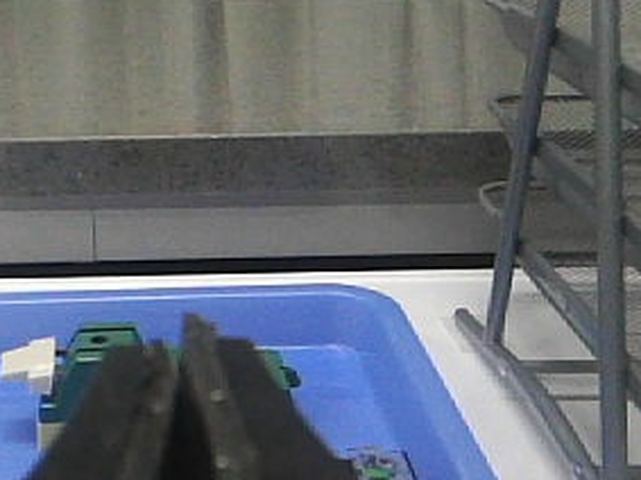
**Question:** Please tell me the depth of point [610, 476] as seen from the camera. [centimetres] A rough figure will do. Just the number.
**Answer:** 47

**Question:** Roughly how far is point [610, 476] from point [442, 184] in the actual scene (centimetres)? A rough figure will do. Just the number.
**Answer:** 30

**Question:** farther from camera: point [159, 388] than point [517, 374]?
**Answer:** no

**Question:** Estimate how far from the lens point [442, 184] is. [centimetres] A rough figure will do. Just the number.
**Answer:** 74

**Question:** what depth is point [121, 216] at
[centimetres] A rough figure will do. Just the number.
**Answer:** 72

